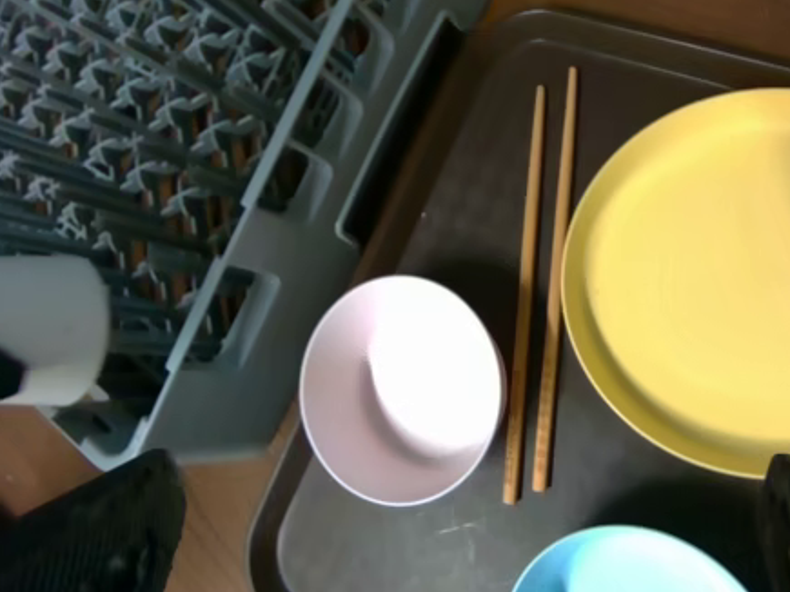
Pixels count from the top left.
What distance along the pointing axis separates the jaws from the black tray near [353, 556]?
[A] 9 centimeters
[B] 37 centimeters
[C] 5 centimeters
[D] 19 centimeters
D
What forward distance along the gripper's pointing direction separates the fingertips from the round yellow plate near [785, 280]?
[A] 10 centimeters
[B] 19 centimeters
B
Distance and direction, both horizontal and vertical, from the gripper's aim to the black tray?
[A] left by 7 centimeters / down by 23 centimeters
[B] right by 7 centimeters / up by 23 centimeters
[C] right by 7 centimeters / down by 23 centimeters
[D] left by 7 centimeters / up by 23 centimeters
A
Is the round yellow plate sitting left or right of the fingertips?
[A] right
[B] left
A
